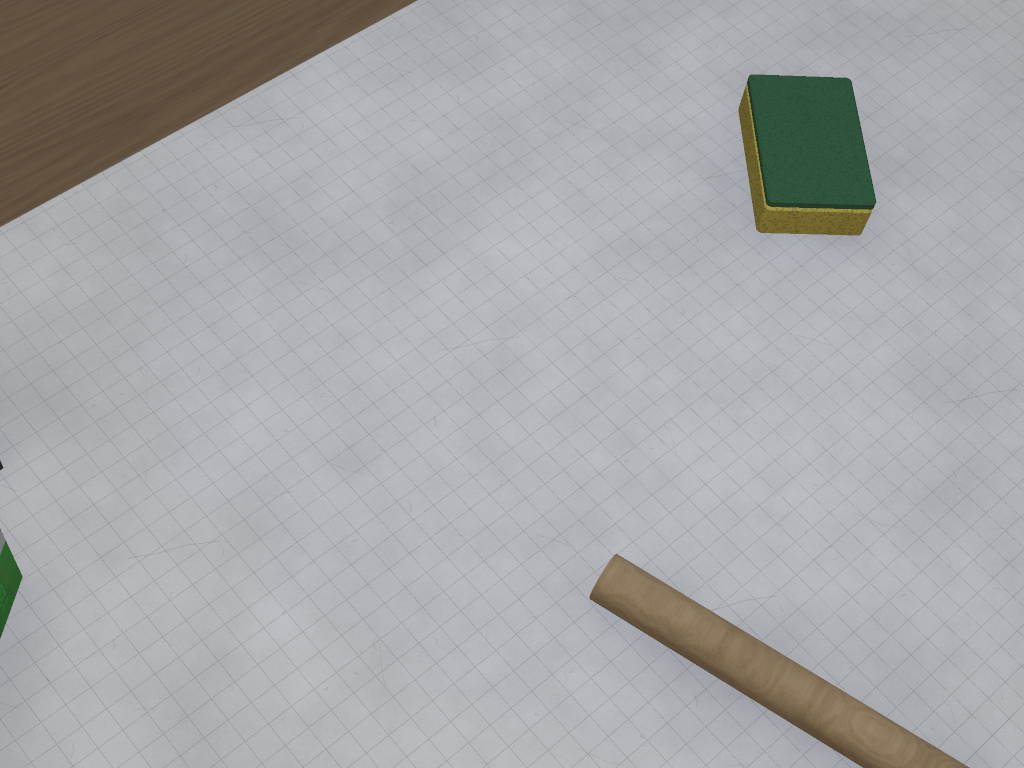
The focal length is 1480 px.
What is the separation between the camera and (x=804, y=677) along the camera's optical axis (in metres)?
0.67

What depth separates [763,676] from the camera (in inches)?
26.46

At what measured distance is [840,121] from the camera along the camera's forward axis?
33.30 inches

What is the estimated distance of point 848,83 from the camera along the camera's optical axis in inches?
33.94

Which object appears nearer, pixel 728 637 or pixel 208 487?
pixel 728 637

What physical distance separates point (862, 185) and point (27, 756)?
20.46 inches

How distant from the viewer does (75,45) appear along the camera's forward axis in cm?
181.0

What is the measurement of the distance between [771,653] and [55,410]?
36.8cm

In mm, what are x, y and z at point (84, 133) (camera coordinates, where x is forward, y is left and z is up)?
(1740, 502, 294)

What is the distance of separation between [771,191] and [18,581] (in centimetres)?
43.9

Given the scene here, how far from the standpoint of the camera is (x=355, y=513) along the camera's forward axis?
723mm

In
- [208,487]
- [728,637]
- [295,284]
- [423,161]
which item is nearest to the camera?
[728,637]

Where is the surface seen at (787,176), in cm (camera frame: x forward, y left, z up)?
(82.1, -15.3, 11.5)

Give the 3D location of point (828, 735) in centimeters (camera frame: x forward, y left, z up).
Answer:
(66.6, -14.2, -15.8)

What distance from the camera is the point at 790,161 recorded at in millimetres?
827

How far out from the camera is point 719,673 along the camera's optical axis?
68.1 cm

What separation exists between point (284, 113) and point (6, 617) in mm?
331

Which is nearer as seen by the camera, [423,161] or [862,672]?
[862,672]

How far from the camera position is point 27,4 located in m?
1.84

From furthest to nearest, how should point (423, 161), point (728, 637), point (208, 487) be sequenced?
point (423, 161) → point (208, 487) → point (728, 637)

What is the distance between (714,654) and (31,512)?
0.33 meters

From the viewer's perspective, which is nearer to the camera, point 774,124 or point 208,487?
point 208,487

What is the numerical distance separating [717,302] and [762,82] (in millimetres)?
142
